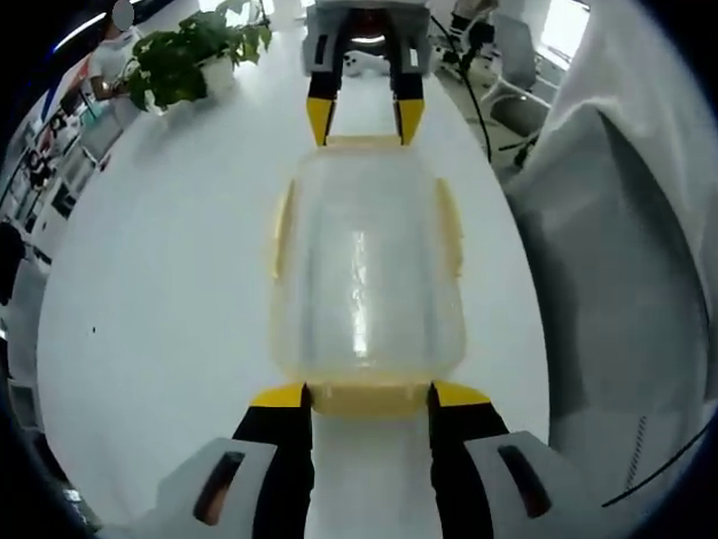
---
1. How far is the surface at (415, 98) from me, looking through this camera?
6.4 inches
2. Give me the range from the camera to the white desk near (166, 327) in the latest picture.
7.8 inches
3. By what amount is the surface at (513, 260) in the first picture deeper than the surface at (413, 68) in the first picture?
2.9 inches
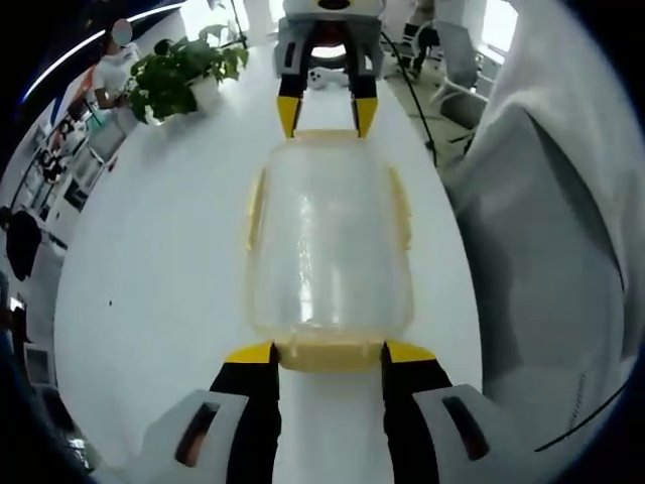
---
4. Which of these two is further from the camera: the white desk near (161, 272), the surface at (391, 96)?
the surface at (391, 96)
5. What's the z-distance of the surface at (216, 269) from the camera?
9.8 inches
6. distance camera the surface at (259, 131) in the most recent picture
14.9 inches
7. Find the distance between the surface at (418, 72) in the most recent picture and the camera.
83.9 inches
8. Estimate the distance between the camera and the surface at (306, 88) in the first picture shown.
15.2 inches
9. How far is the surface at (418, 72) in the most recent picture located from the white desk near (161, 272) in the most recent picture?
137.5 inches
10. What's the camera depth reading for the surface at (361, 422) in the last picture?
6.3 inches
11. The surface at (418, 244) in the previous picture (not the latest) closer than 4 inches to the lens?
no
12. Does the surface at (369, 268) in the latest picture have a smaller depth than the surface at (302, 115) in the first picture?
yes
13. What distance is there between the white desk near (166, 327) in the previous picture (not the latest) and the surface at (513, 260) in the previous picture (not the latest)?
14.8 inches
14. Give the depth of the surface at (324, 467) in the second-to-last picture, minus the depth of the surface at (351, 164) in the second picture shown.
-3.5 inches
